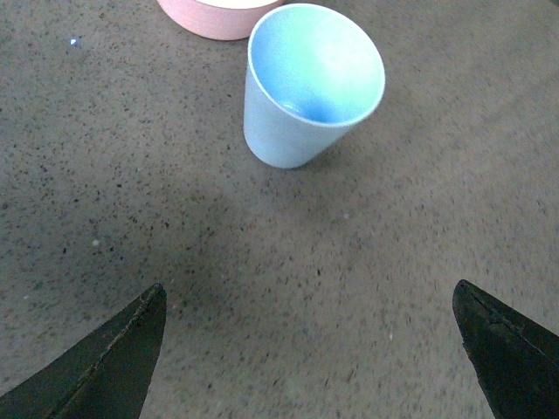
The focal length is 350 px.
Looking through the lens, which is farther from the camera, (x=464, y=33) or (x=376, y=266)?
(x=464, y=33)

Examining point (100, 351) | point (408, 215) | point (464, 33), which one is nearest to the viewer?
point (100, 351)

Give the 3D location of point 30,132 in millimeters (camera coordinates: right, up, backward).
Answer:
(-157, 51, -217)

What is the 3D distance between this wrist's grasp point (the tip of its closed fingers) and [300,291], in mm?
138

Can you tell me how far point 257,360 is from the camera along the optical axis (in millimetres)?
214

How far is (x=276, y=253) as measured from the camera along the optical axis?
0.238 metres

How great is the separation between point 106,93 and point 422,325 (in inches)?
10.94

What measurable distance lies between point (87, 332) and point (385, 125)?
0.876ft

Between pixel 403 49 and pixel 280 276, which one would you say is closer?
pixel 280 276

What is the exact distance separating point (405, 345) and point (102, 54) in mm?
299

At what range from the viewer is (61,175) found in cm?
21.5

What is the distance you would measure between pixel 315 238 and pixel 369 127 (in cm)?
11.3

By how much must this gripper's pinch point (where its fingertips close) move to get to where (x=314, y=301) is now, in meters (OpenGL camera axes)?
(0.016, -0.037, -0.135)

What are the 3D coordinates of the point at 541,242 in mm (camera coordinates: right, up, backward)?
(235, -26, -309)

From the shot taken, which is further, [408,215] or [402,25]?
[402,25]

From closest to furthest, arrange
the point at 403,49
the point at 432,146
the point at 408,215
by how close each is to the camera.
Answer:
1. the point at 408,215
2. the point at 432,146
3. the point at 403,49

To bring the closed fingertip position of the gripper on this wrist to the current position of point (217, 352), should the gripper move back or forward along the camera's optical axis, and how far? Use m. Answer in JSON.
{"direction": "forward", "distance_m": 0.109}

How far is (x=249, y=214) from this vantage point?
0.241 m

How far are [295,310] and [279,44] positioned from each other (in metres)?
0.168

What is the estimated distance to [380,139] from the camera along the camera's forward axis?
293 mm

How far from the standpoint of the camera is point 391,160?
290 millimetres

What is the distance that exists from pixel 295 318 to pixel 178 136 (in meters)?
0.148

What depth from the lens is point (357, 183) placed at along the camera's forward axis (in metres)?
0.273

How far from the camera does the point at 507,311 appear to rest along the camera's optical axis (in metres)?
0.084

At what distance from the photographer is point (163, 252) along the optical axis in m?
0.218

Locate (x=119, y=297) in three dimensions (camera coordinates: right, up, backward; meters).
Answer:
(-0.094, -0.049, -0.203)

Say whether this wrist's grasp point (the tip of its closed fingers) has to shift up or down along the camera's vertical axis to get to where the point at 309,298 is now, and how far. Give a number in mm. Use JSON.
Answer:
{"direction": "down", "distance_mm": 35}
